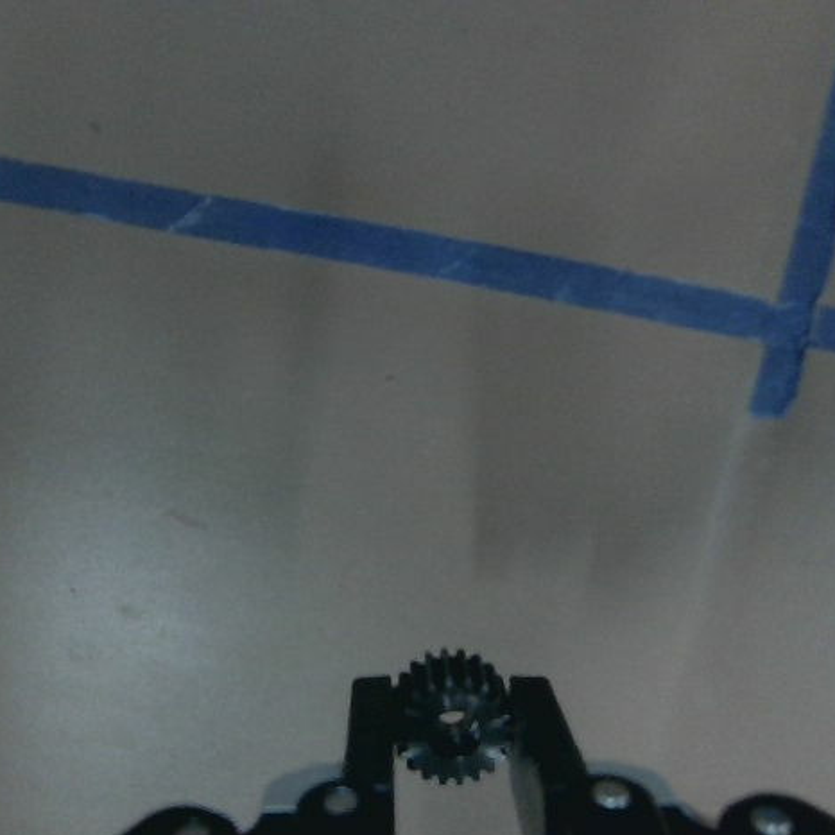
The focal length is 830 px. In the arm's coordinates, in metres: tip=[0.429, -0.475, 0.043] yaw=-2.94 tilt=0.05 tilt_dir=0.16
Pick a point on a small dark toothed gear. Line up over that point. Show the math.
Small dark toothed gear: pixel (454, 706)
Spot straight below the gripper: (450, 730)
Offset right in the image ~ 0.001 m
Offset up in the image ~ 0.008 m
Image right, in the arm's axes = (cos(yaw), sin(yaw)) = (cos(-2.94), sin(-2.94)) = (-0.980, -0.200)
Image up, in the arm's axes = (-sin(yaw), cos(yaw)) = (0.200, -0.980)
Move = offset right * image right + offset up * image up = 0.001 * (-0.980, -0.200) + 0.008 * (0.200, -0.980) = (0.001, -0.008) m
Target = tip + move = (0.429, -0.475) + (0.001, -0.008) = (0.430, -0.483) m
Length of the move = sqrt(0.001**2 + (-0.008)**2) = 0.008 m
Lined up already (within 0.02 m)? 0.008 < 0.02, so yes
